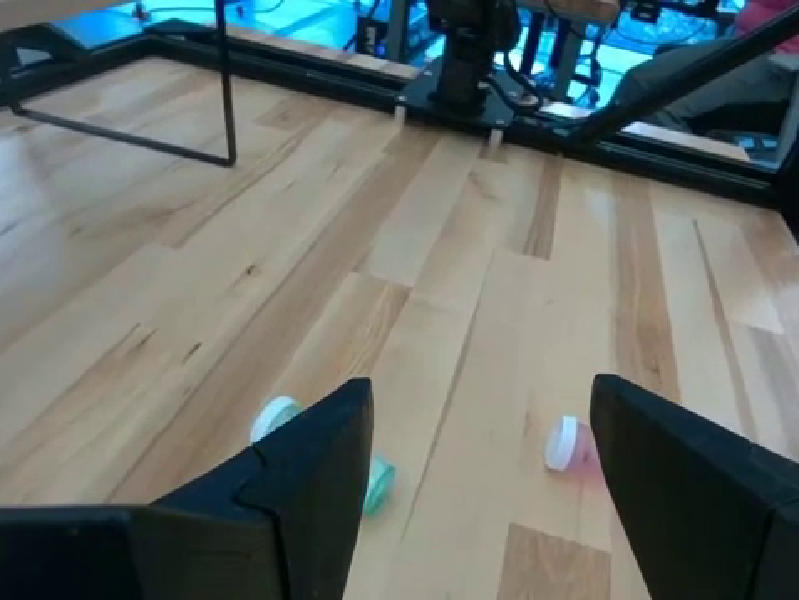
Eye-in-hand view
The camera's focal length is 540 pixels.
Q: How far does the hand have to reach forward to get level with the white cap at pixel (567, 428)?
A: 12.9 centimeters
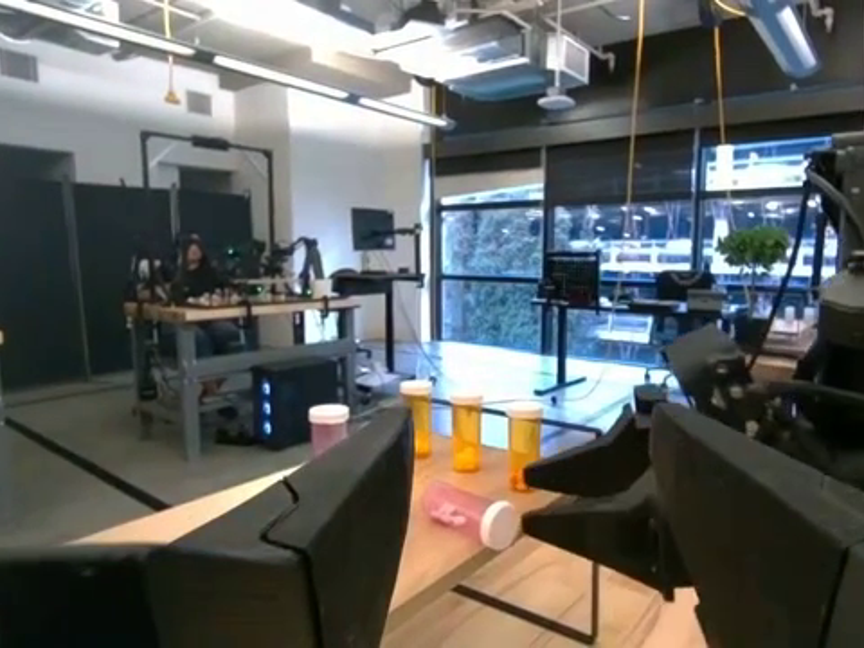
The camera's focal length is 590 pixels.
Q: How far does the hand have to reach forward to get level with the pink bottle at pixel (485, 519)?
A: 18.0 centimeters
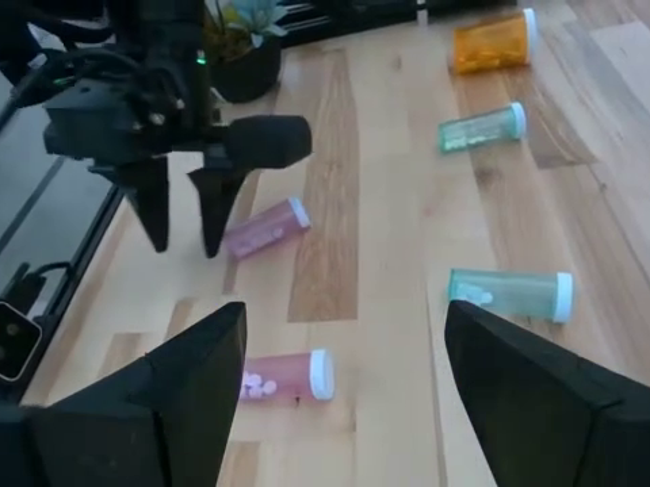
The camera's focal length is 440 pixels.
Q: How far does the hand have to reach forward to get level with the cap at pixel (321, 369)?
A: 10.0 centimeters
